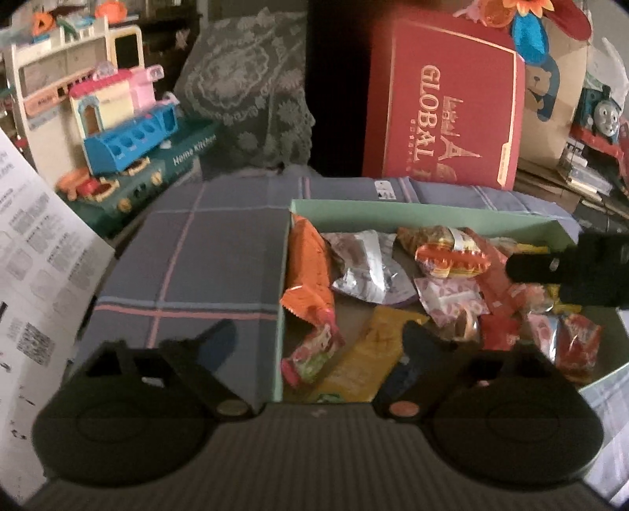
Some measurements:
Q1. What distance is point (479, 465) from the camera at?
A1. Somewhere near 0.037 m.

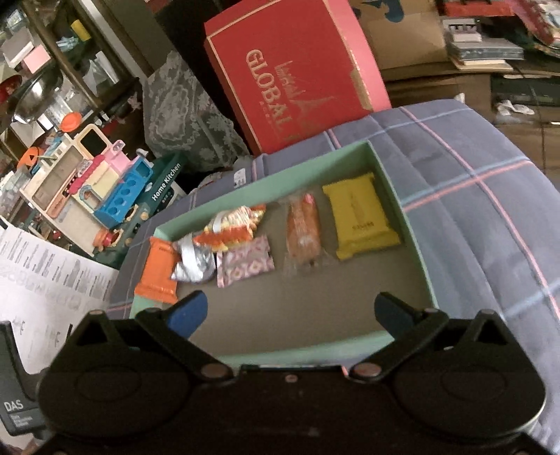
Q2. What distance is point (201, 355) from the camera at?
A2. Somewhere near 0.060 m.

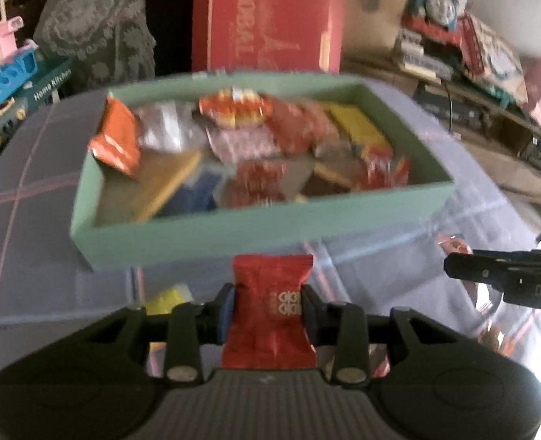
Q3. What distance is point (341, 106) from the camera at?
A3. Somewhere near 0.416 m.

